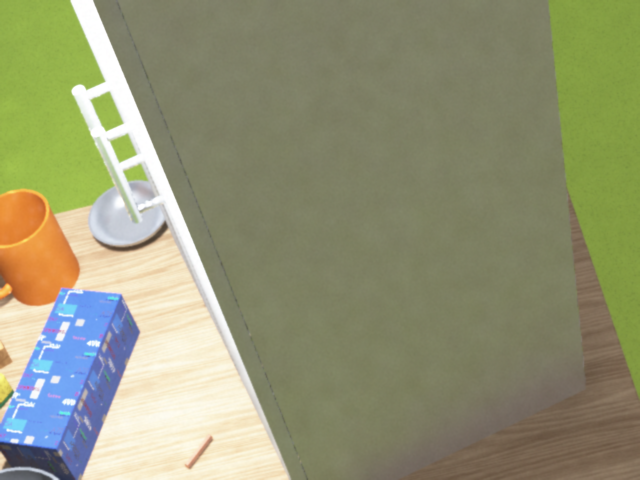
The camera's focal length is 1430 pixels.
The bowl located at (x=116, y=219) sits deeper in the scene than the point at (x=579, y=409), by 28.8 centimeters.
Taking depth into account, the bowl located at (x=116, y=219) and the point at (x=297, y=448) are 50.9 centimeters apart.
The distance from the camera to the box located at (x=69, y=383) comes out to 147.9 centimeters.
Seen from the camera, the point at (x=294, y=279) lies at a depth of 114.9 centimeters.
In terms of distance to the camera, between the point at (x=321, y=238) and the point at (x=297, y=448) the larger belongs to the point at (x=297, y=448).
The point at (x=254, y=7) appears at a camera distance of 94.7 centimeters.
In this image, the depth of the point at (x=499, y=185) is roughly 117.0 centimeters.
